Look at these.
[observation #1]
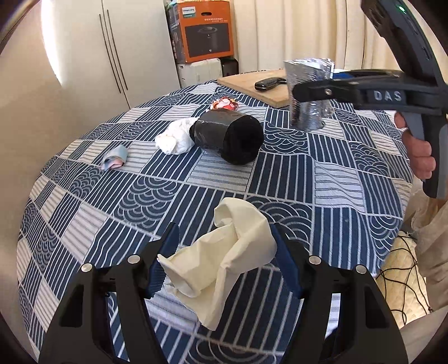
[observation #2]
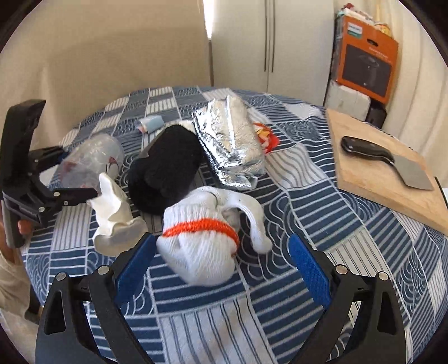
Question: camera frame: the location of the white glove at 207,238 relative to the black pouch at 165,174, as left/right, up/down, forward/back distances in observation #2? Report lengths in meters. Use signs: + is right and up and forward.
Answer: +0.035, -0.040, -0.032

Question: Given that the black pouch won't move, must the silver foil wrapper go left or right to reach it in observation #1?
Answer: left

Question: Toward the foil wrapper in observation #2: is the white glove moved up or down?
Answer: up

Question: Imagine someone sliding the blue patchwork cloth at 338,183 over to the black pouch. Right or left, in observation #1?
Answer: left

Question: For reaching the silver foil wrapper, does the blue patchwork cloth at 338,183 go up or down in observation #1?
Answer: up

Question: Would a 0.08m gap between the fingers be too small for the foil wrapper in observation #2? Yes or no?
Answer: No

